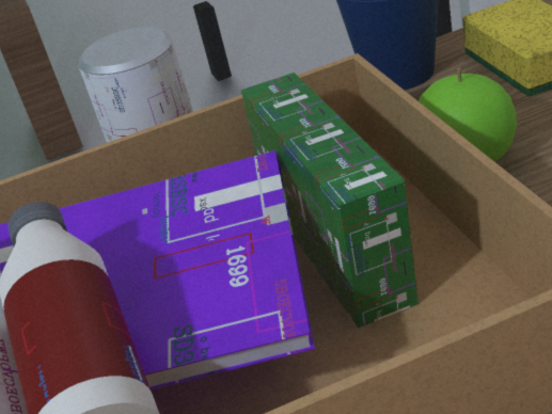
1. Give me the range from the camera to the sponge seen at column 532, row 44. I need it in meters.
~0.678 m
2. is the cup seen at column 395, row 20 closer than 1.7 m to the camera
Yes
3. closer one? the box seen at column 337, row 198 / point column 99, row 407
Point column 99, row 407
